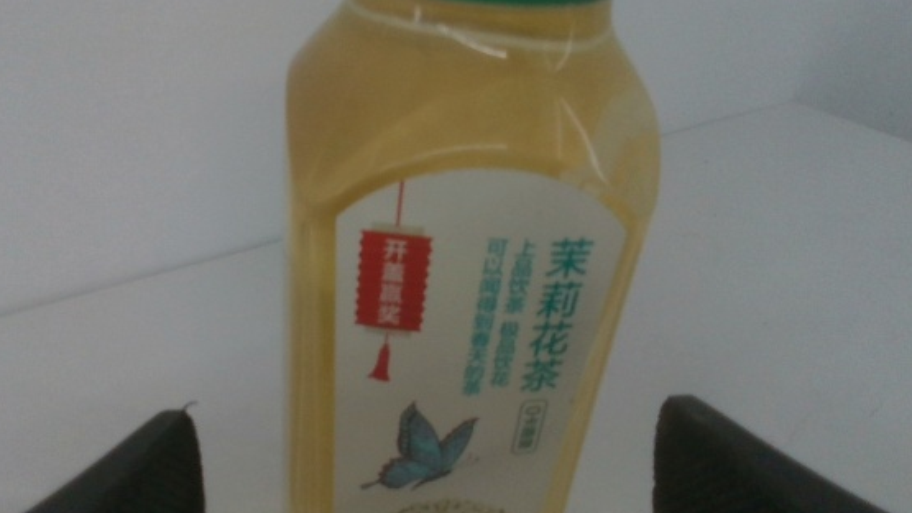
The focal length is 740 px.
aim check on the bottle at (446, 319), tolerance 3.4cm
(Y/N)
Y

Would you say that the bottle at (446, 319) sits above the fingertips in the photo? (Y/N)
Y

